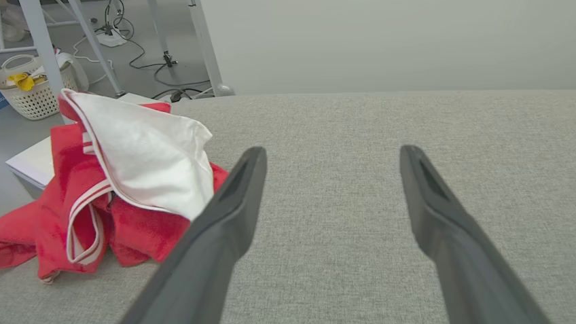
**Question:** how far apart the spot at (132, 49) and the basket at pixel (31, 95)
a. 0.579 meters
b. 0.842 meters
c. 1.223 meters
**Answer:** a

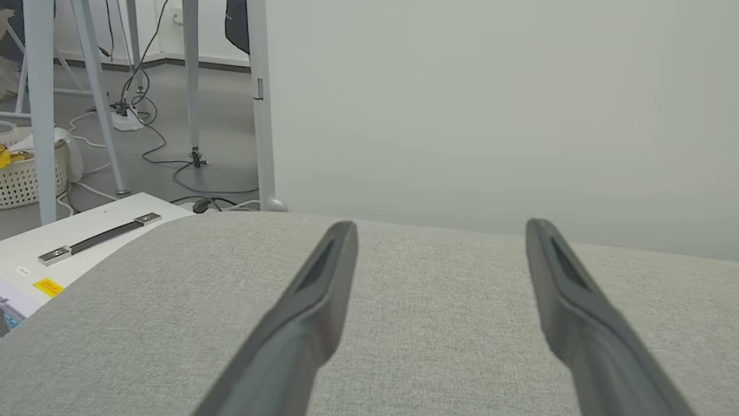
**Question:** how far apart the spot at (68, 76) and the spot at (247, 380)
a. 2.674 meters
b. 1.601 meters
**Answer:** a

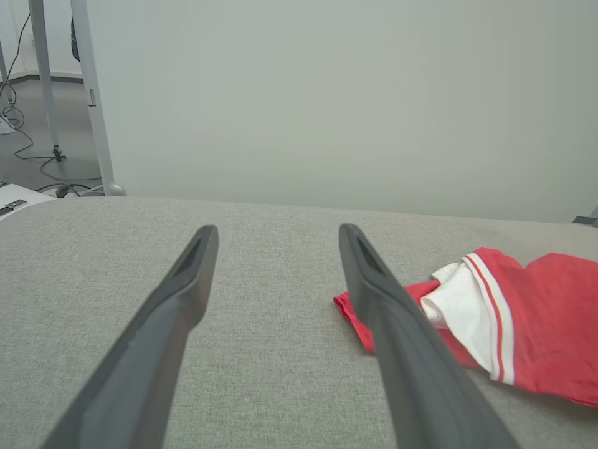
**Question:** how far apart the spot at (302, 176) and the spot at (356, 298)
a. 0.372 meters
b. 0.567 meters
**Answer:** b

